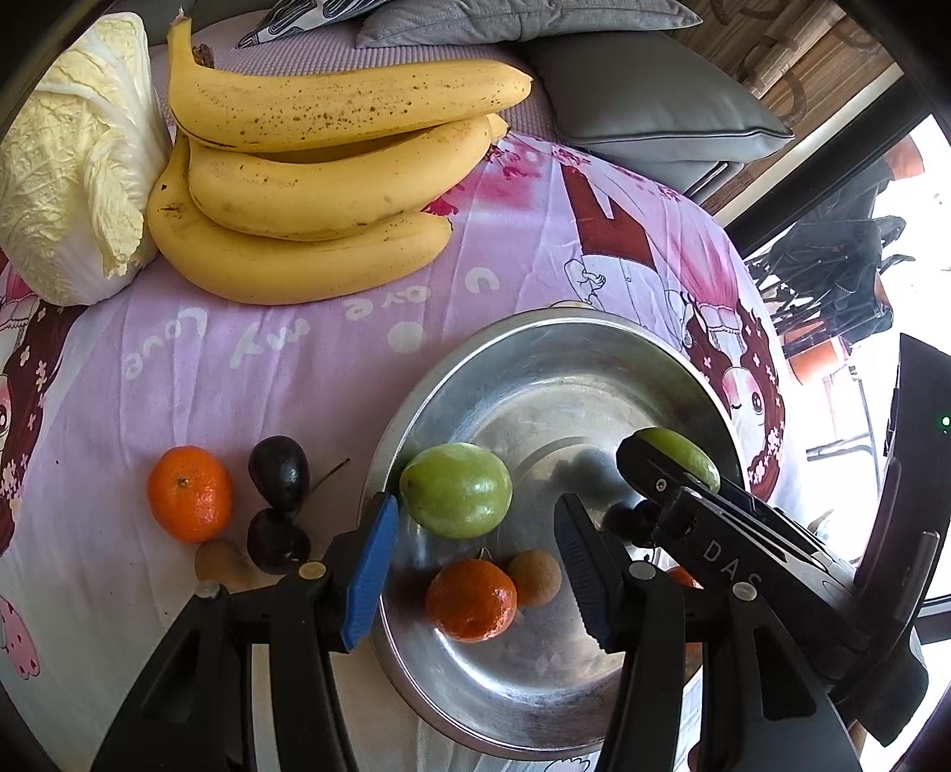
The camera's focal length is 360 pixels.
deeper object, the green fruit at (457,486) vs the metal bowl at (550,387) ... the metal bowl
line length the tangerine at (189,486) to the metal bowl at (550,387) ... 7 inches
nearer item, the tangerine at (189,486) vs the cartoon-printed sheet at (176,373) ... the tangerine
